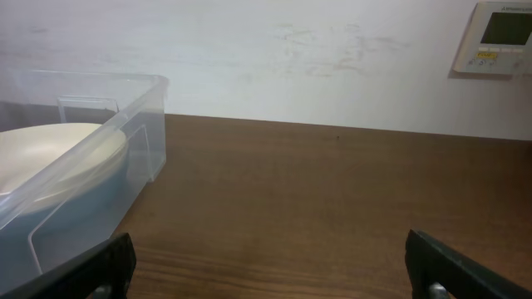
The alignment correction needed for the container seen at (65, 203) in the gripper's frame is 167 millimetres to the left and 64 millimetres down.
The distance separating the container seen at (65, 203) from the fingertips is 212 millimetres.
